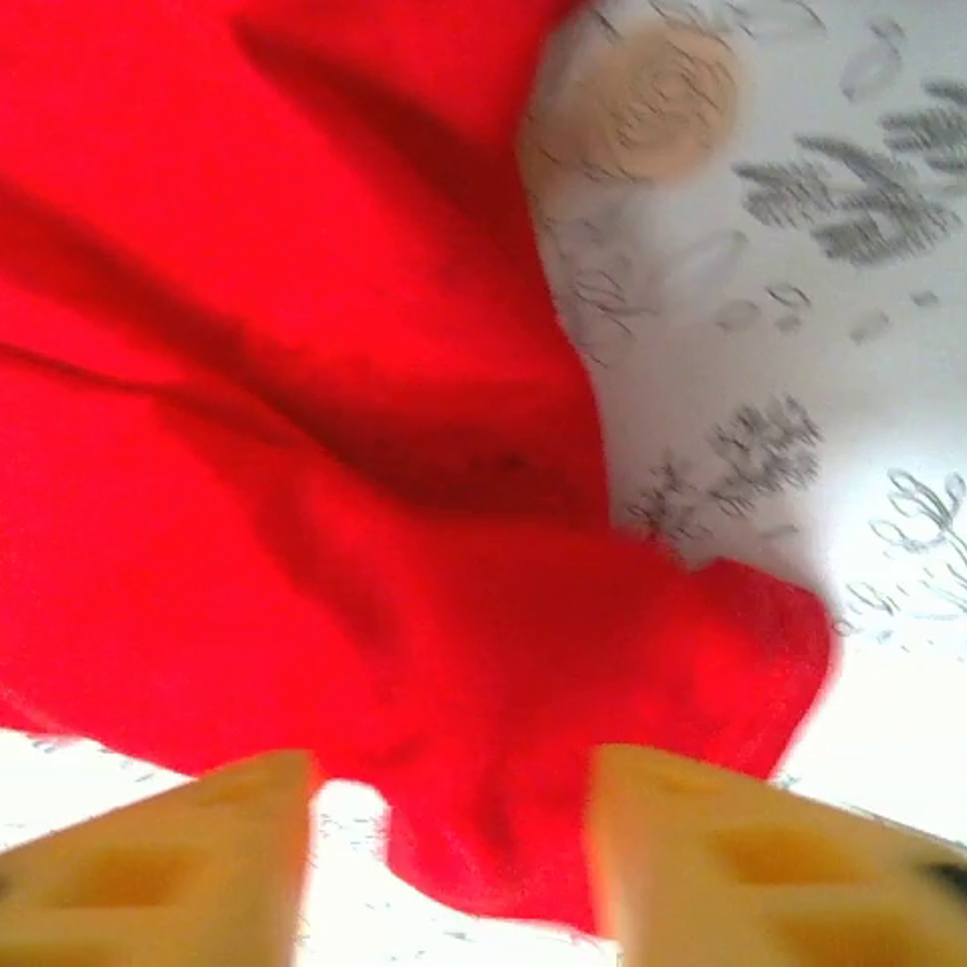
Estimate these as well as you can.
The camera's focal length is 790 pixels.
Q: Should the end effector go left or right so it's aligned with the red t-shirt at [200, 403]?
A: Easy: left.
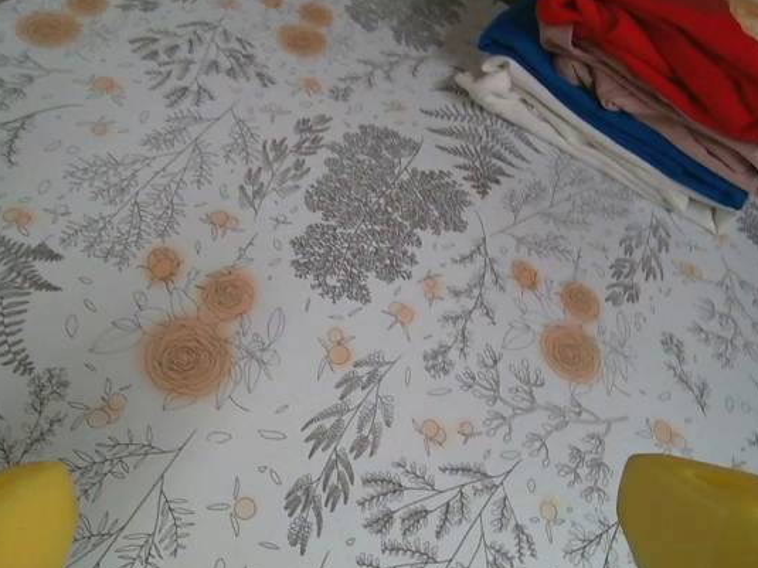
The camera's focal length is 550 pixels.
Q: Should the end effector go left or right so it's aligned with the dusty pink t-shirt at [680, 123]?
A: Easy: right.
